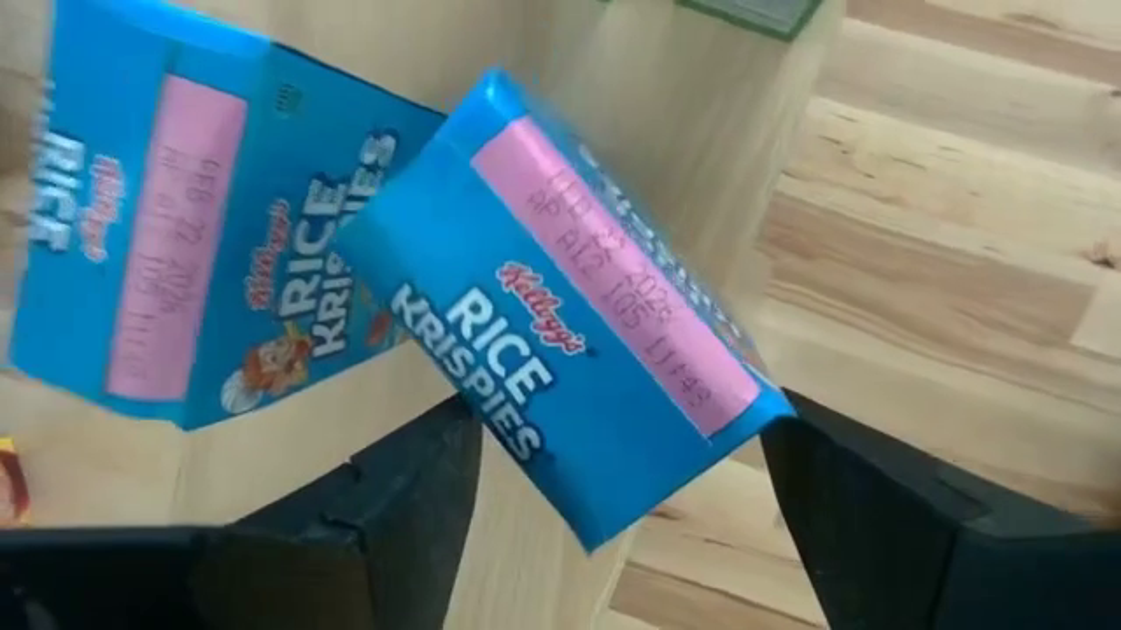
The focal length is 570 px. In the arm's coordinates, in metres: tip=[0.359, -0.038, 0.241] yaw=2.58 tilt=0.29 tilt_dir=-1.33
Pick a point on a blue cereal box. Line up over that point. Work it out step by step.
Blue cereal box: at (223, 147)
Spot straight below the gripper: (623, 412)
Offset right in the picture ≈ -0.062 m
Offset up in the picture ≈ 0.048 m
Picture right, in the arm's axes = (cos(yaw), sin(yaw)) = (cos(2.58), sin(2.58)) = (-0.846, 0.533)
Picture up, in the arm's axes = (-sin(yaw), cos(yaw)) = (-0.533, -0.846)
Move = offset right × picture right + offset up × picture up = -0.062 × (-0.846, 0.533) + 0.048 × (-0.533, -0.846) = (0.027, -0.074) m
New position = tip + move = (0.359, -0.038) + (0.027, -0.074) = (0.386, -0.112) m
Length of the move = √(0.027² + (-0.074)²) = 0.079 m
Lined up to begin with (within 0.02 m)? 0.079 ≥ 0.02, so no
